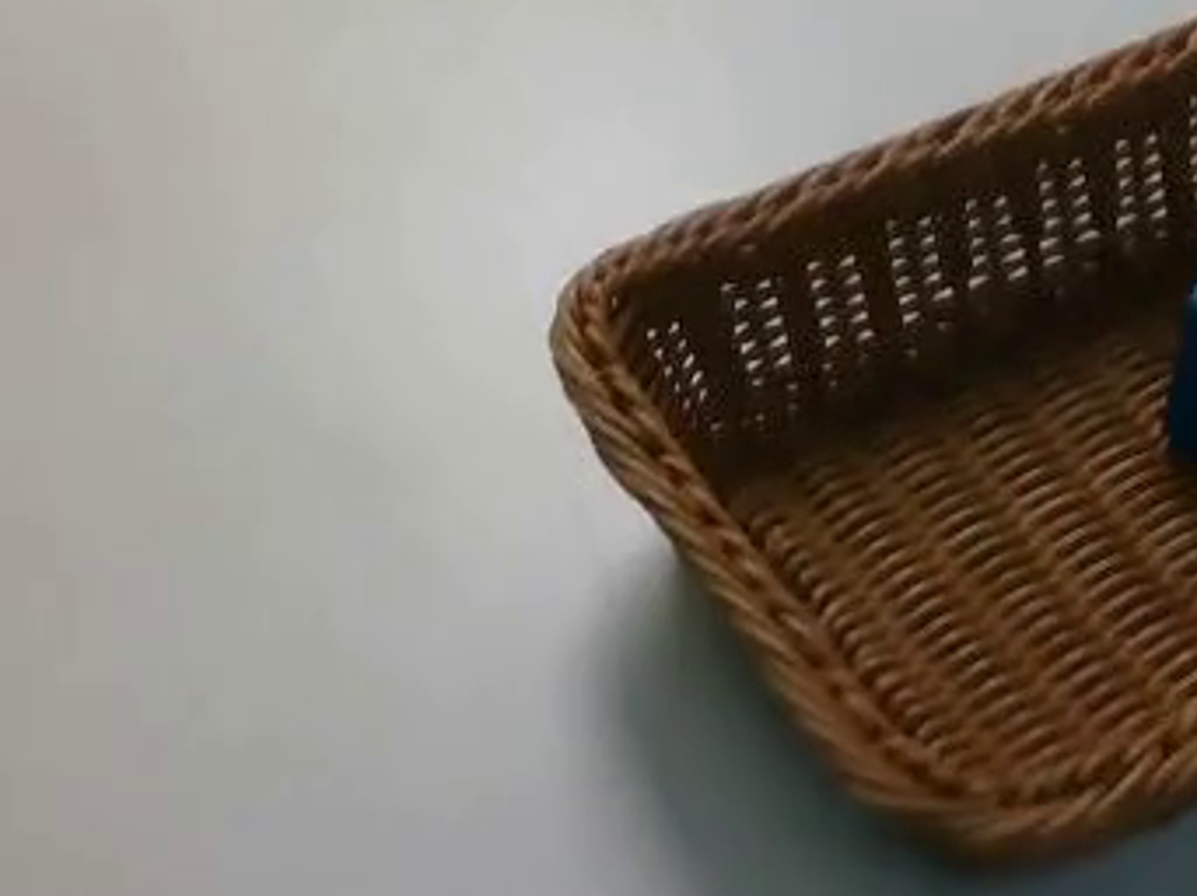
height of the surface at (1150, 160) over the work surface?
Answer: 0.041m
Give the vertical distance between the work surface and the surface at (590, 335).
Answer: 0.067m
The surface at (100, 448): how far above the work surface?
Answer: 0.000m
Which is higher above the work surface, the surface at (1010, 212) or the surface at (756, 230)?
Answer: The surface at (756, 230)
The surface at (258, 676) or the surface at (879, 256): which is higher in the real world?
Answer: The surface at (879, 256)
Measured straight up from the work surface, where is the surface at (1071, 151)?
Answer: 0.052m
